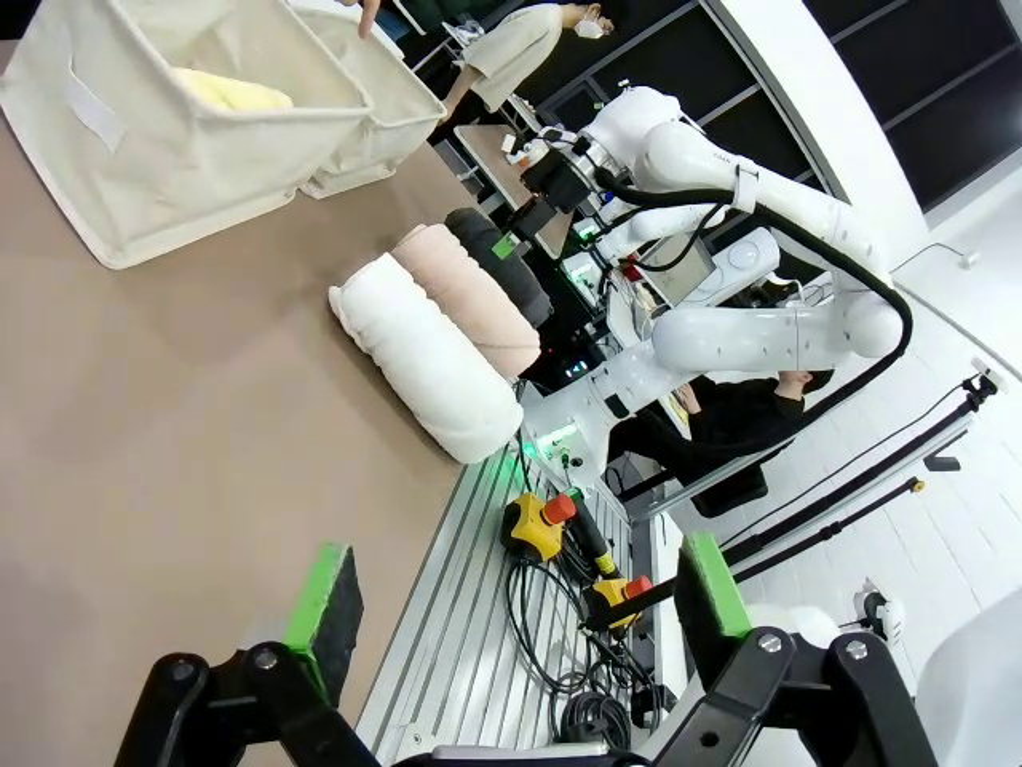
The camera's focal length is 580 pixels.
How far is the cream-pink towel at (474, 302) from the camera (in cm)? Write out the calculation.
Real size ≈ 20.7 cm
Edges: (411, 233), (529, 363)
Size in pixels = √((529 - 411)² + (363 - 233)²) = 176 px
Depth = focal length × real size / size in pixels = 580 × 20.7 / 176 = 68.2 cm
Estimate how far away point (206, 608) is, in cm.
27.0
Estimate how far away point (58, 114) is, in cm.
27.0
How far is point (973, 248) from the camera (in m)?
3.379
